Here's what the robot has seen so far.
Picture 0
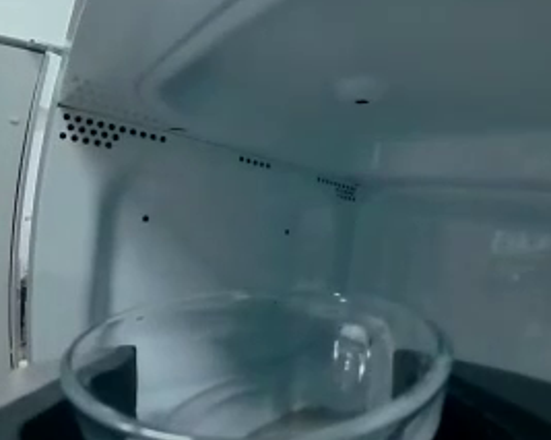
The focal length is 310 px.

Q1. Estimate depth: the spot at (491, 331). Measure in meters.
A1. 0.208

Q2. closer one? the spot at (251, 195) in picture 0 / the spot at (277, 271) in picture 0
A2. spot at (251, 195) in picture 0

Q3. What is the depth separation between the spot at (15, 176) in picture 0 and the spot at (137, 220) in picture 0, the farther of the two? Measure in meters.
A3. 0.051

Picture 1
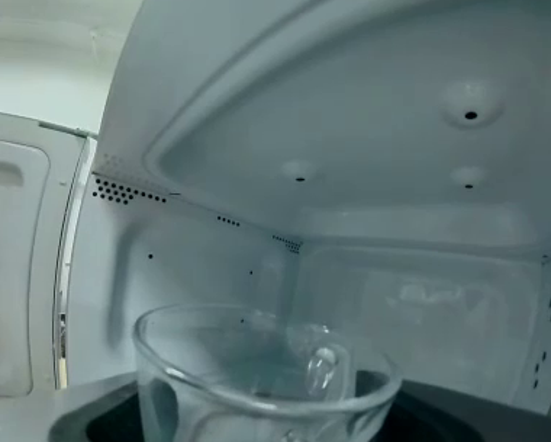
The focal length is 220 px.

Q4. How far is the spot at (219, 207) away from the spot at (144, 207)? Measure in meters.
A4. 0.069

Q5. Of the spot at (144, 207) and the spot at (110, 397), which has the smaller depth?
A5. spot at (110, 397)

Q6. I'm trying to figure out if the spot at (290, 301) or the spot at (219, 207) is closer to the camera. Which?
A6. spot at (219, 207)

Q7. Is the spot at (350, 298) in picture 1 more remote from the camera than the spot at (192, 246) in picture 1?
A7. yes

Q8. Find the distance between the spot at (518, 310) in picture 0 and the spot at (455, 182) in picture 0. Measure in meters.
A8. 0.107

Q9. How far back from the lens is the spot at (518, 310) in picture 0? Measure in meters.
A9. 0.195

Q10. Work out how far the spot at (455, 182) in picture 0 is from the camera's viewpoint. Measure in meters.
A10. 0.216

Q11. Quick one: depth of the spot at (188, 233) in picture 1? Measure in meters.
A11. 0.202

